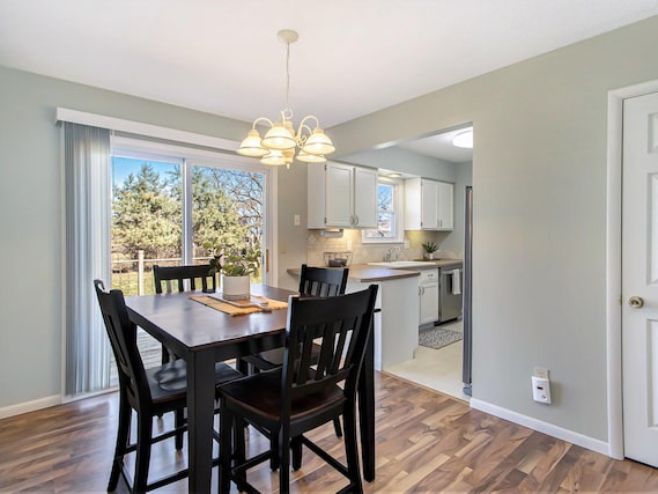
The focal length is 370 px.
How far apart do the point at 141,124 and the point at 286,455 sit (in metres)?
2.82

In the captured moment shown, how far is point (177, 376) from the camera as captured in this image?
5.85 feet

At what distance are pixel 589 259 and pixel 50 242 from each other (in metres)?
3.67

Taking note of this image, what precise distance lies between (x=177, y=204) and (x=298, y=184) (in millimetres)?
1376

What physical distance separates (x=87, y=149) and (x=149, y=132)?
51 cm

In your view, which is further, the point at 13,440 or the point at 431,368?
the point at 431,368

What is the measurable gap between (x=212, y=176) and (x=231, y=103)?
0.74 meters

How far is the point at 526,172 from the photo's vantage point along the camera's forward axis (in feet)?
8.09

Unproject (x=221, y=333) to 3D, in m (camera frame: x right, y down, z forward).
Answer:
(-0.44, 0.36, 1.50)

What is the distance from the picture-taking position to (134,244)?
3168 millimetres

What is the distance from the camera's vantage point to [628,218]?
6.89 feet

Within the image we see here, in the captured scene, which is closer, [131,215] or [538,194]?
[538,194]

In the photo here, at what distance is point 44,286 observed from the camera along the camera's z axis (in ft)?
8.78

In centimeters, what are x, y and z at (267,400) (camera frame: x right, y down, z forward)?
(-26, 66, 155)

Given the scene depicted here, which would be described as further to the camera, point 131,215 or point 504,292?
point 131,215

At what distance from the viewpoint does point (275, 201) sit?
13.0 ft

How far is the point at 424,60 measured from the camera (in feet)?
8.13

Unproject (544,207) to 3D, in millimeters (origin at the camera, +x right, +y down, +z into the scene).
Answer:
(1398, -255, 2397)

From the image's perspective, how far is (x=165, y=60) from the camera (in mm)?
2476

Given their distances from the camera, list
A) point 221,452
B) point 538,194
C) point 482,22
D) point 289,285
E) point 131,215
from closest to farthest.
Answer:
point 221,452 → point 482,22 → point 538,194 → point 131,215 → point 289,285

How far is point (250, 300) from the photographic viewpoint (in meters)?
2.19

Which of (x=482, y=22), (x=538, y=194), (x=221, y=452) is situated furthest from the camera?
(x=538, y=194)

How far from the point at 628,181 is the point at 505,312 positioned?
1073mm
